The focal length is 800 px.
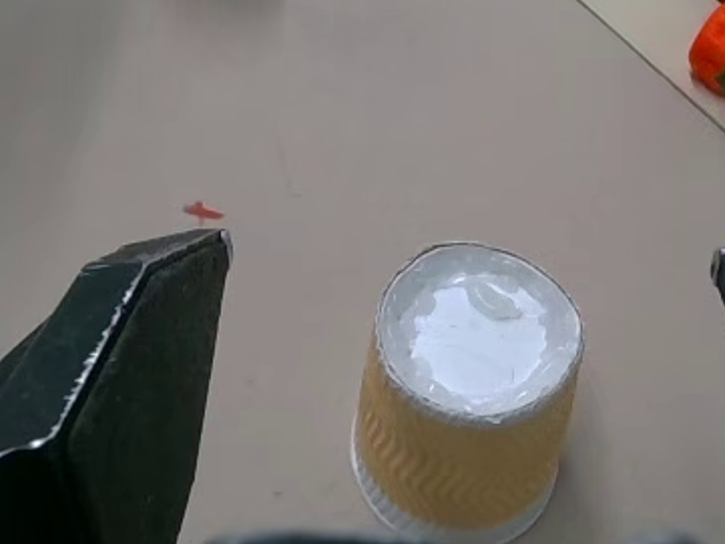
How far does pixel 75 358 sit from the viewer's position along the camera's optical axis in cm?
6.6

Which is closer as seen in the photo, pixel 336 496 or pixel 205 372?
pixel 205 372

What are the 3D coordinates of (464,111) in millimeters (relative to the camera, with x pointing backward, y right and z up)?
(-356, 47, 73)

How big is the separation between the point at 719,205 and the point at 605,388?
0.343ft

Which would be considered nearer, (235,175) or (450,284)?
(450,284)

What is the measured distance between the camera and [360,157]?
1.120 ft

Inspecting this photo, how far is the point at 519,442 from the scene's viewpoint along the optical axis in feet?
0.66

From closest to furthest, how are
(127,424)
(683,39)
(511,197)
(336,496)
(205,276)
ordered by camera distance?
(127,424) < (205,276) < (336,496) < (511,197) < (683,39)

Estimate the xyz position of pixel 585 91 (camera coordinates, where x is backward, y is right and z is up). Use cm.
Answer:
(-36.1, 10.4, 8.5)

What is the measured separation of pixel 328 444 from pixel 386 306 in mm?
82

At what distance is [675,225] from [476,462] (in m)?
0.16

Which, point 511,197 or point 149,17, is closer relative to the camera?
point 511,197

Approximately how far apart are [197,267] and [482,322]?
127 millimetres

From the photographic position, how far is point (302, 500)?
0.26 m

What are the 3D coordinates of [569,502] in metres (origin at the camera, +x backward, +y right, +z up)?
(-0.254, 0.066, -0.073)

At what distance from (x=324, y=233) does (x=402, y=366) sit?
129 millimetres

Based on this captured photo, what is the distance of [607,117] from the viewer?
0.35 metres

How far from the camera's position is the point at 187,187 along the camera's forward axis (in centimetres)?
33.5

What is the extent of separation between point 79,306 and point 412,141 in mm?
285

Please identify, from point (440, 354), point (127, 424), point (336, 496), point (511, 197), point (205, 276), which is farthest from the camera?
point (511, 197)

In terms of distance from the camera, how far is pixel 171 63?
0.38 metres

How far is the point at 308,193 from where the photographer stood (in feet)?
1.09

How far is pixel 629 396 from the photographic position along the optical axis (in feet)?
0.90
